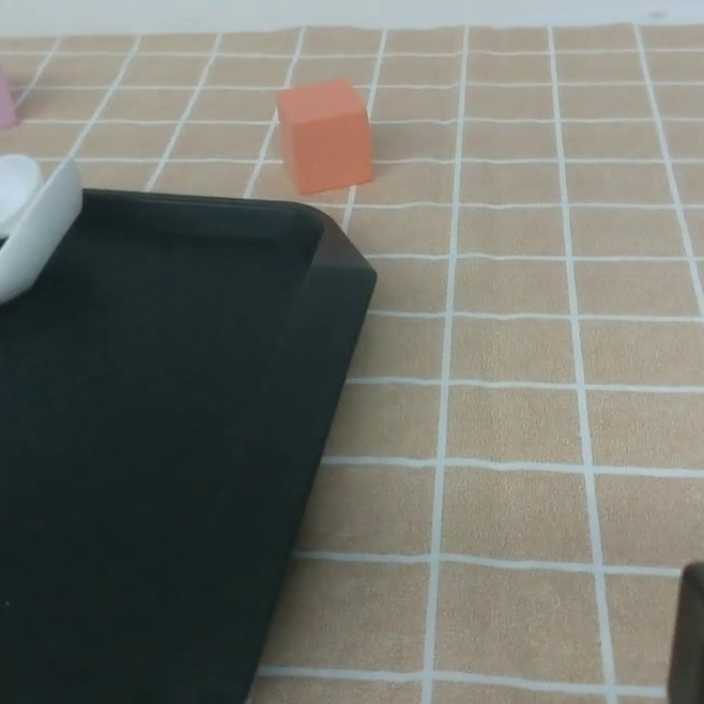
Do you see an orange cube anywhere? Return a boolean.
true

